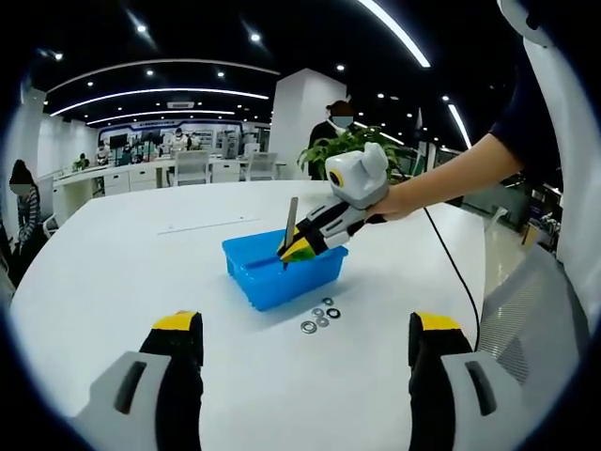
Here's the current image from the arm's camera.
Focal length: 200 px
> How far does the spot at column 164, row 172 lie from the point of view of this shot?
~242.1 centimeters.
> How much more distant than the spot at column 465, row 233 is the spot at column 179, row 99?
~313.7 centimeters.
> How far back is the spot at column 192, row 98 relative to the spot at column 260, row 380, as seen by the camera?
~380.5 centimeters.
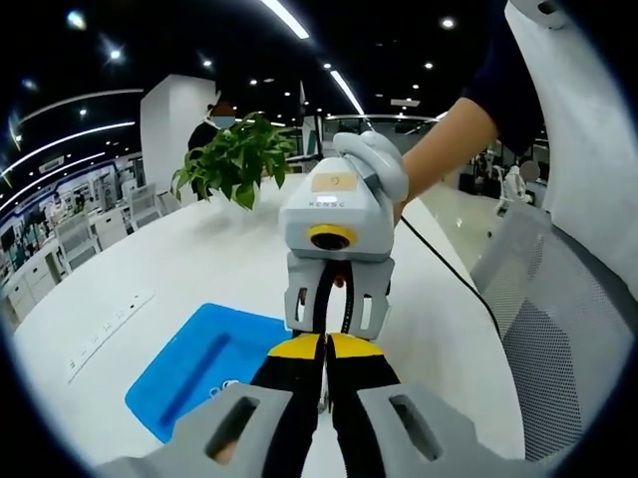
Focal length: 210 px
> How far does the spot at column 372, row 177 lie from the point of view of this shot?
~11.9 centimeters.
> How much more distant than the spot at column 306, row 273 is the spot at column 178, row 127?
~214.7 centimeters.
> How far back is the spot at column 222, row 210 relative to the spot at column 175, row 353, as seen by the camera?
~66.4 centimeters.
